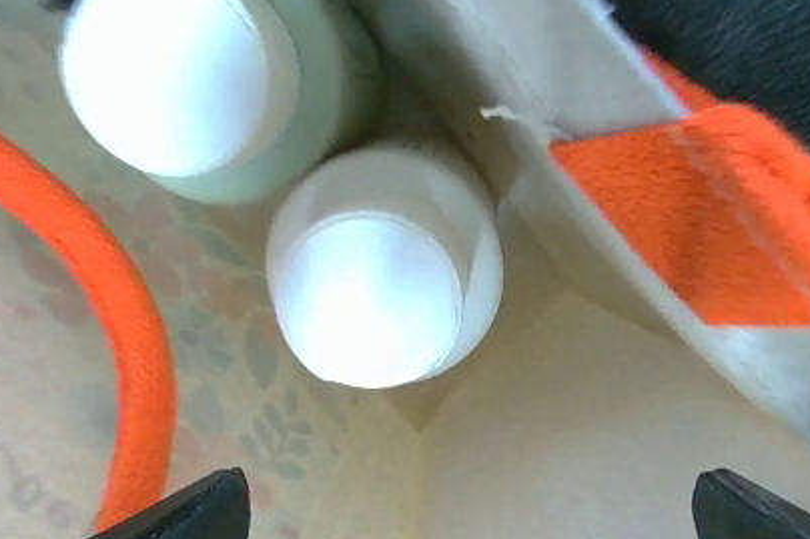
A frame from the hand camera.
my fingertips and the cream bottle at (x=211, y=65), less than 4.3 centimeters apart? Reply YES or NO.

NO.

